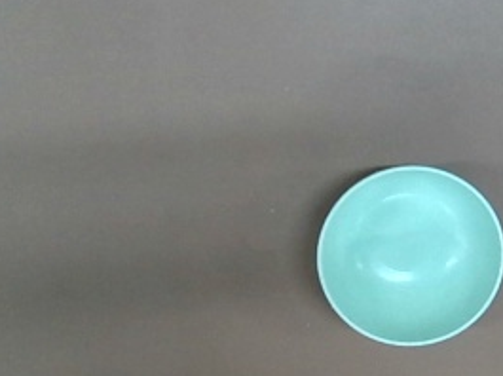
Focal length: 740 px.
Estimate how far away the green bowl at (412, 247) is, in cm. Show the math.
Actual size ≈ 13.2 cm
Edges: (410, 166), (410, 344)
Size in the image = 344 - 166 = 178 px
Distance from the camera = focal length · actual size / size in the image = 740 · 13.2 / 178 = 54.9 cm
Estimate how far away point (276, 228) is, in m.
0.57
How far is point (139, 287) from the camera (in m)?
0.58
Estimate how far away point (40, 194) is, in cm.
56.6
